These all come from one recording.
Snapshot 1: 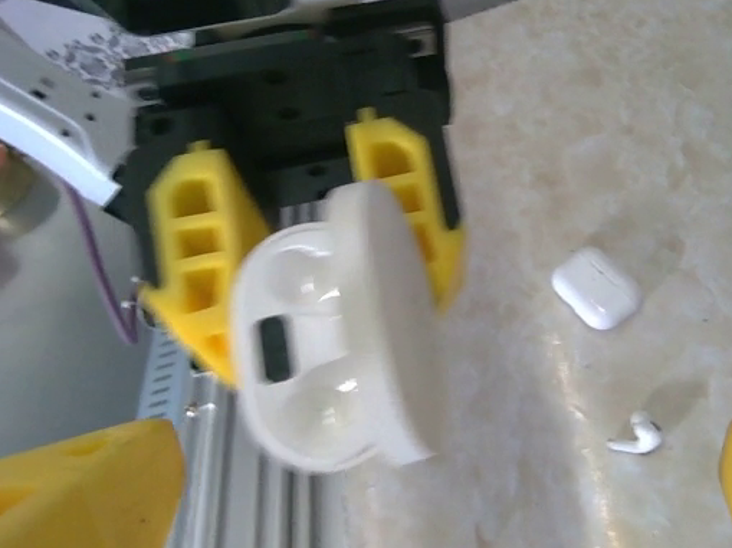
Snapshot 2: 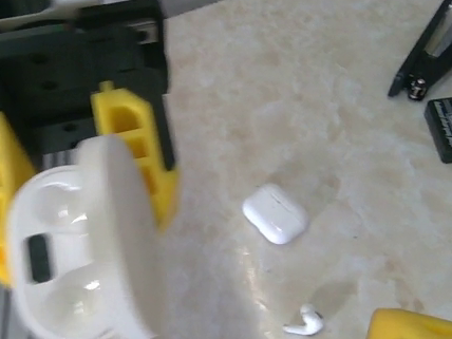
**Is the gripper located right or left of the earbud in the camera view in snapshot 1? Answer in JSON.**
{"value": "left"}

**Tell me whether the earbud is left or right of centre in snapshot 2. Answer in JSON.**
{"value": "right"}

